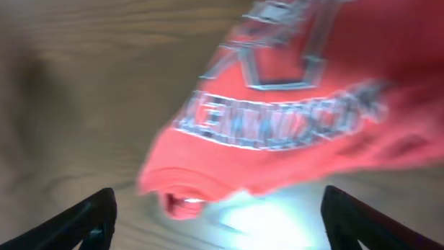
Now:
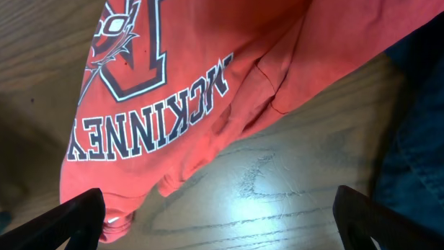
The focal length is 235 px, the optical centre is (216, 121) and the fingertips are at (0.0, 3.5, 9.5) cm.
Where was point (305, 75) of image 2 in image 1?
out of view
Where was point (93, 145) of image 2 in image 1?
[210, 123]
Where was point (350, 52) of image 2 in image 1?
out of view
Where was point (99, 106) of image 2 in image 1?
[230, 87]
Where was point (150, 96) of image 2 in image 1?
[291, 94]
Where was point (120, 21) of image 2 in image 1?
[282, 11]
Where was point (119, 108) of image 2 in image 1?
[253, 96]
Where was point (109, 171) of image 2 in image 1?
[216, 154]
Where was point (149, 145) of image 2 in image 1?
[270, 144]
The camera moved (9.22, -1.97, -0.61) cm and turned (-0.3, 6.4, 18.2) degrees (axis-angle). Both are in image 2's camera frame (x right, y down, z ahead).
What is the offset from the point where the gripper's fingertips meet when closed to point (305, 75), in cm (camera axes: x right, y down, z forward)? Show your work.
In image 1: out of view, so can't triangulate
Depth ~ 20.2 cm
Right of the camera = (x - centre x) * depth / focal length = (305 - 216) * 20.2 / 235 = 7.7 cm
Down from the camera = (y - centre y) * depth / focal length = (75 - 121) * 20.2 / 235 = -4.0 cm
Offset = (right, down, depth) - fingertips = (7.7, -4.0, 20.2) - (0.0, 3.5, 9.5) = (7.7, -7.5, 10.7) cm
Would the fingertips close on that exact spot? no
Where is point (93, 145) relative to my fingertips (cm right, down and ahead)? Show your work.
In image 1: (210, 123)
Lens distortion: small
With the camera's turn undone = (210, 123) rotated by (0.3, -6.4, -18.2) degrees = (185, 128)
Parallax in x = 185 - 93 = 92 px
Pixels from centre = 185 - 216 = -31 px
Depth = (focal length * move right - pixels from centre * move ahead) / parallax = (235 * 9.22 - (-31) * (-0.61)) / 92 = (2166.7 - 18.91) / 92 = 2147.79 / 92 = 23.3 cm
Right of the camera ~ -12.3 cm
Down from the camera ~ 2.4 cm
Offset = (right, down, depth) - fingertips = (-12.3, 2.4, 23.3) - (0.0, 3.5, 9.5) = (-12.3, -1.1, 13.8) cm
Would the fingertips close on that exact spot? no
